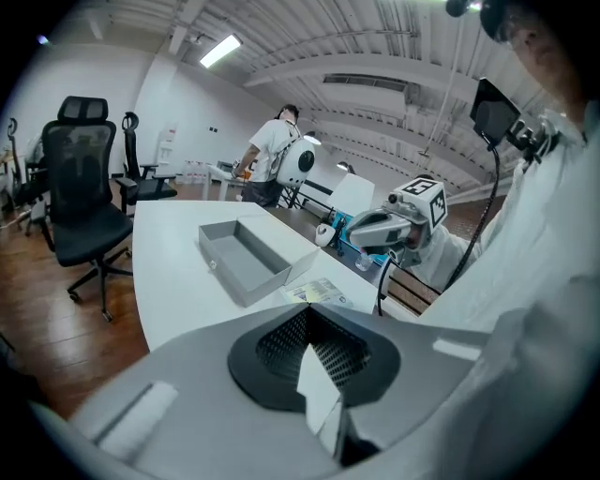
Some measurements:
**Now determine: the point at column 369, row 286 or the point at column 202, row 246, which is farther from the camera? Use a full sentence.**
Comparing the point at column 202, row 246 and the point at column 369, row 286, the more distant object is the point at column 369, row 286.

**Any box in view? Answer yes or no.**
Yes.

